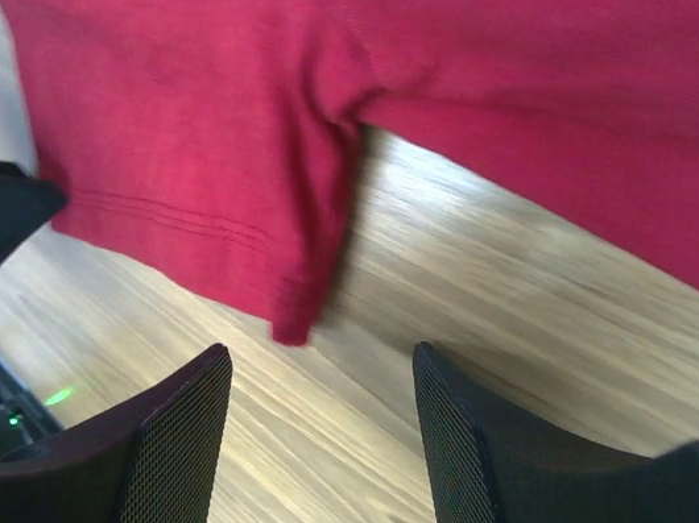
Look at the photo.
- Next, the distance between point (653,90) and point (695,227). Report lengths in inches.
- roughly 1.0 in
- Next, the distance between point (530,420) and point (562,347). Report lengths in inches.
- roughly 1.5 in
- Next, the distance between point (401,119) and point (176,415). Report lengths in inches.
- roughly 3.2 in
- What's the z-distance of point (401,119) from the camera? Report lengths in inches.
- roughly 4.8 in
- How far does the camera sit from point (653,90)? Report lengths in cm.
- roughly 8.8 cm
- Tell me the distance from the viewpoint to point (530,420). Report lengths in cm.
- roughly 8.9 cm
